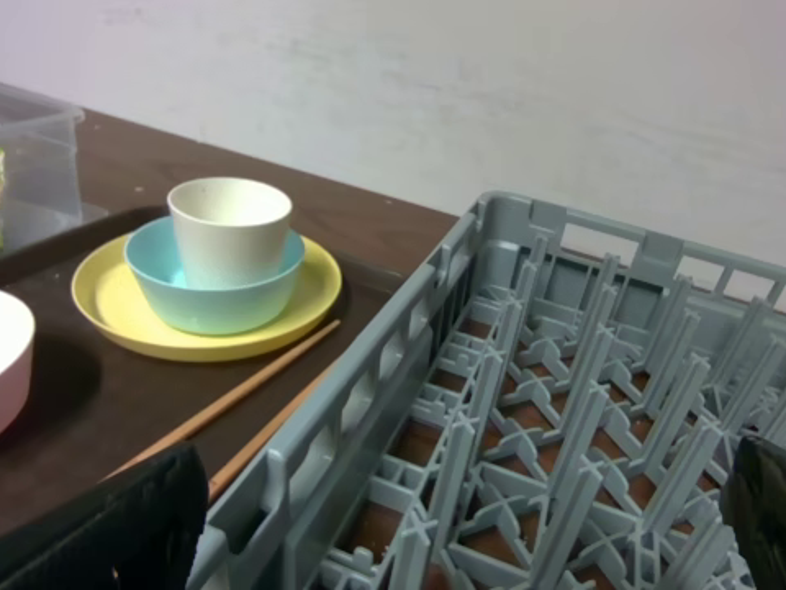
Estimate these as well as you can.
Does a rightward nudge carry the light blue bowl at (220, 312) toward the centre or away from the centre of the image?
Toward the centre
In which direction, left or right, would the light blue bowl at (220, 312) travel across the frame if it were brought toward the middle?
Right
